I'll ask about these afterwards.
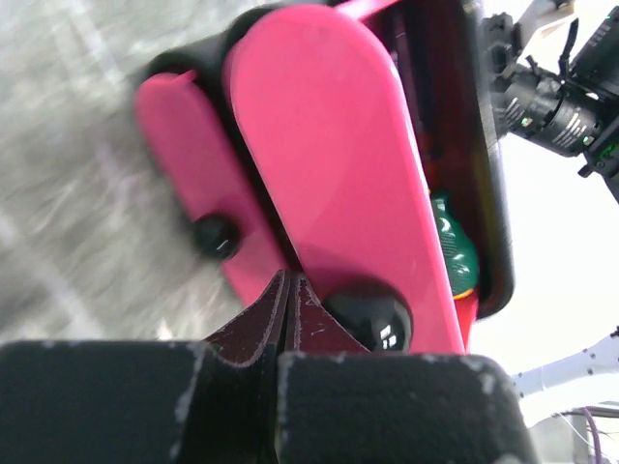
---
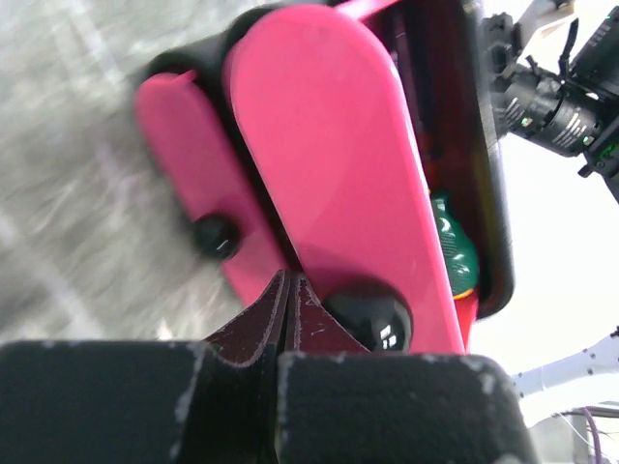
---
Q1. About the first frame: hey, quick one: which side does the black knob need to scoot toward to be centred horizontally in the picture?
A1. right

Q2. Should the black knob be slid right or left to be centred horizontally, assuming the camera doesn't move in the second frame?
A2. right

